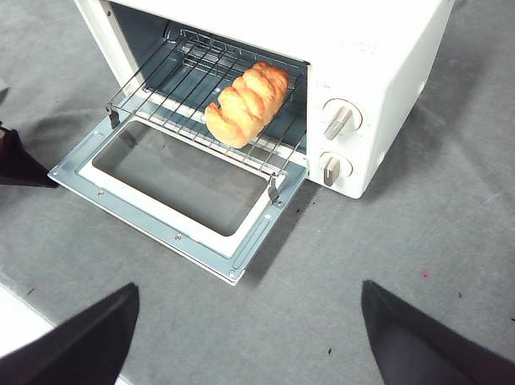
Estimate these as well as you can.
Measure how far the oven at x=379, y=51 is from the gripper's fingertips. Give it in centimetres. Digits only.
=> 25.6
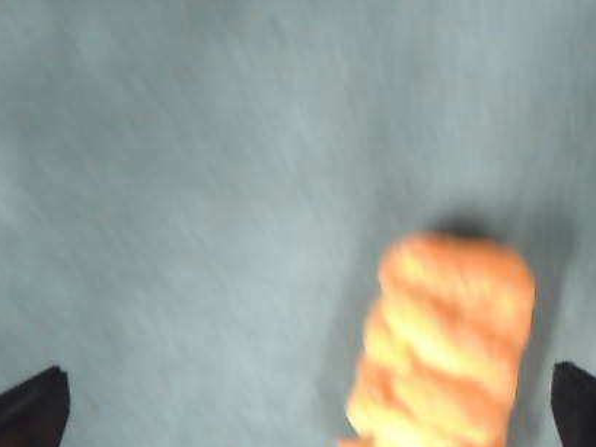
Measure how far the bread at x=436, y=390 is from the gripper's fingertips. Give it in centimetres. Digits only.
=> 11.6
